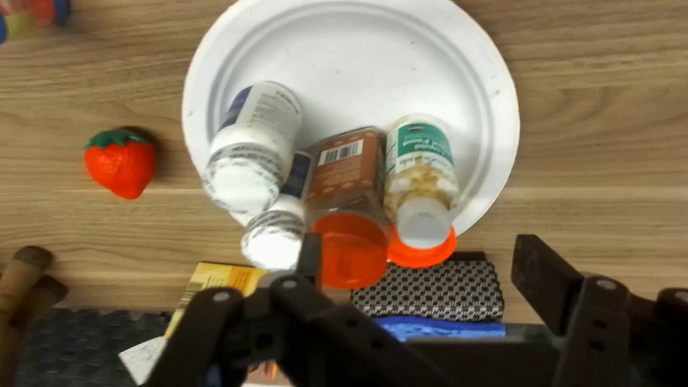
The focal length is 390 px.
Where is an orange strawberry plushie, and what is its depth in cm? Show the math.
Pixel: (120, 163)
Opposite edges: (103, 186), (137, 133)
Span in pixels = √((137 − 103)² + (186 − 133)²) = 63 px
Physical span ≈ 4.4 cm
Distance = focal length × physical span ÷ span in pixels = 390 × 4.4 ÷ 63 = 27.2 cm
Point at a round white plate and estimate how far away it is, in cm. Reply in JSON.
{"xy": [349, 54], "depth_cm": 24.1}
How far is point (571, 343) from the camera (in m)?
0.086
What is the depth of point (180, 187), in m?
0.323
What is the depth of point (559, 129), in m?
0.261
